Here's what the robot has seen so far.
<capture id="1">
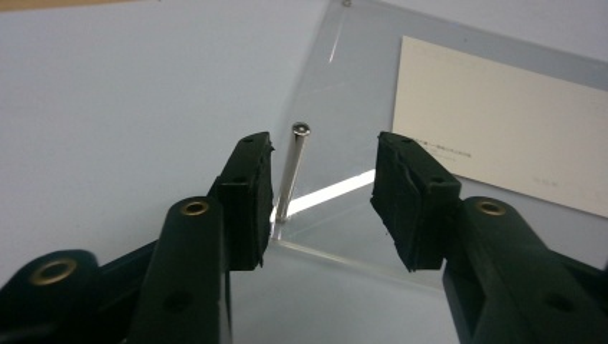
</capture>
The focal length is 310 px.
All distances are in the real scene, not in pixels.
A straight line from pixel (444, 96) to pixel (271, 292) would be eighteen centimetres long.
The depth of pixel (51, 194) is fourteen centimetres.
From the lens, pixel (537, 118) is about twenty-three centimetres away.
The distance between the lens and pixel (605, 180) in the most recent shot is twenty centimetres.
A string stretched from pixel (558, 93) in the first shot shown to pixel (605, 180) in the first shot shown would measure eight centimetres.
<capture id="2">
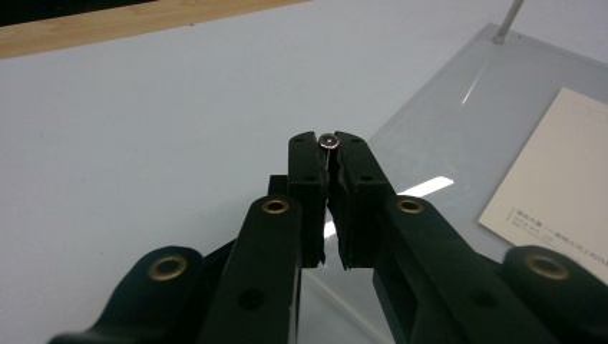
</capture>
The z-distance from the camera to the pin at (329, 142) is ten centimetres.
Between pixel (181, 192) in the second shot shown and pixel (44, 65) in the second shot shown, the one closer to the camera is pixel (181, 192) in the second shot shown.
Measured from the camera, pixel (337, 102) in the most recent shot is twenty centimetres away.
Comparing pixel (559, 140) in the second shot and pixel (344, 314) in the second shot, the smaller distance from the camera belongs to pixel (344, 314) in the second shot.
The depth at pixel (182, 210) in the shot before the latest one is eight centimetres.
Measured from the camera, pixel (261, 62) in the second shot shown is twenty-two centimetres away.
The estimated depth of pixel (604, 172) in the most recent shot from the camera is sixteen centimetres.
